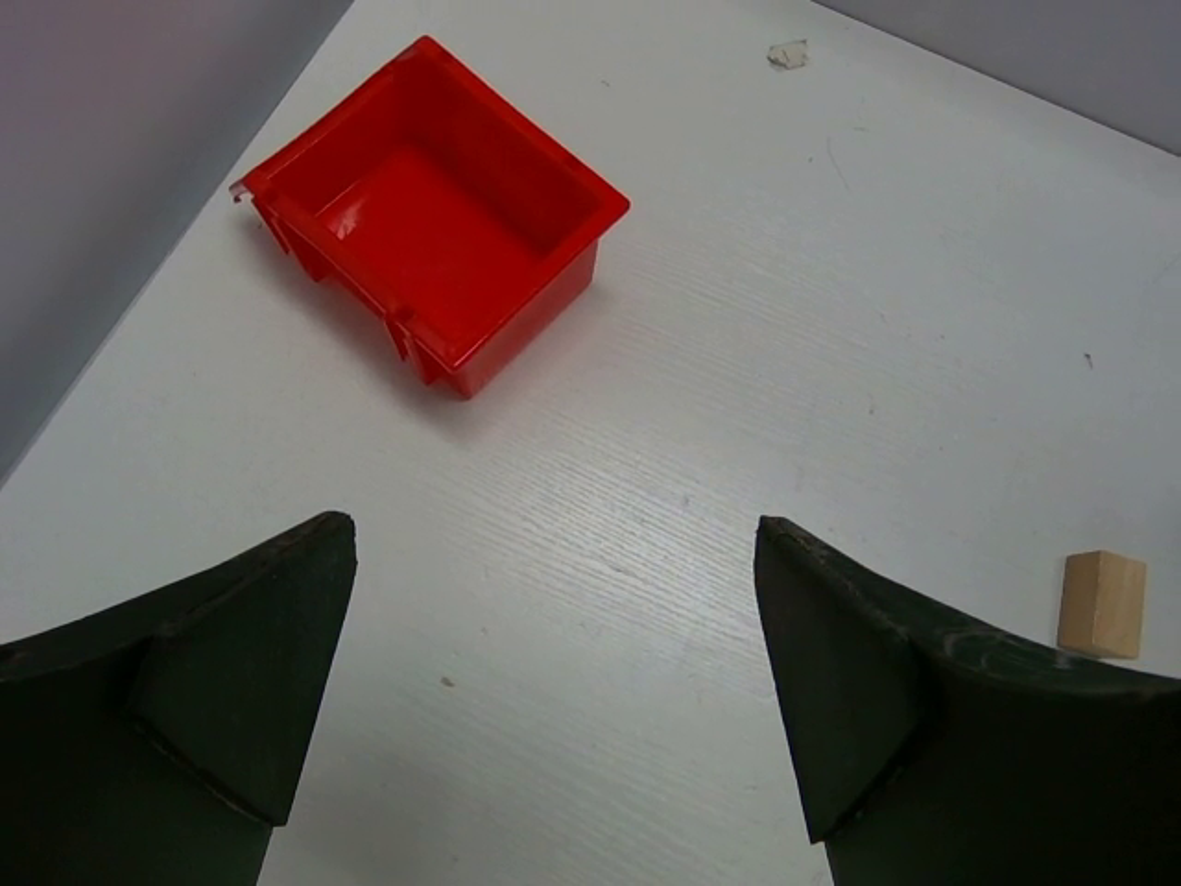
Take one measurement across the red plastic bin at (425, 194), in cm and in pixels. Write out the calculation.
Actual size: about 12.1 cm
Opposite edges: (355, 295), (521, 117)
Size in the image = sqrt((521 - 355)^2 + (295 - 117)^2) = 243 px
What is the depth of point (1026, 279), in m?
0.43
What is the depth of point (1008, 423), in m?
0.41
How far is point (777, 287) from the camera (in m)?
0.42
